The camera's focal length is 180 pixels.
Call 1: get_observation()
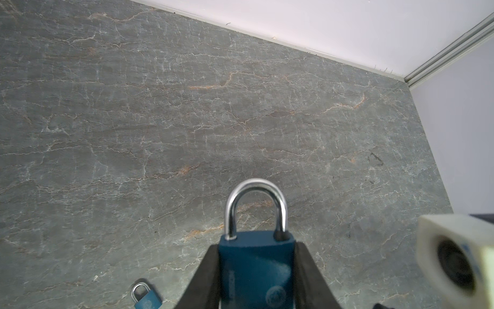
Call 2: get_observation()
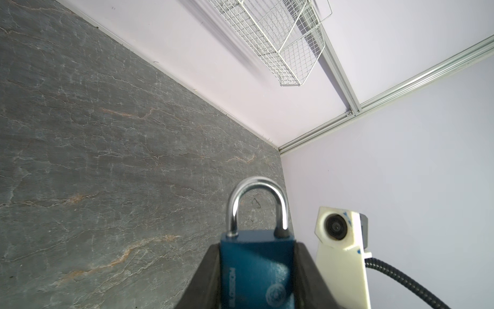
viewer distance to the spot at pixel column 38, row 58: 32.3 centimeters.
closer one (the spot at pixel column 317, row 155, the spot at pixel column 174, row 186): The spot at pixel column 174, row 186.
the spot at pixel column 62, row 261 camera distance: 25.8 centimeters.
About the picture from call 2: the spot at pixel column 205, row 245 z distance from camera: 42.6 centimeters.
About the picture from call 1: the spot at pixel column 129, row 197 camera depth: 29.0 centimeters.
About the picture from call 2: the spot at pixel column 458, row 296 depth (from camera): 46.0 centimeters.
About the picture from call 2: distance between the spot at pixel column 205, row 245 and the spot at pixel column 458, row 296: 67.7 centimeters.
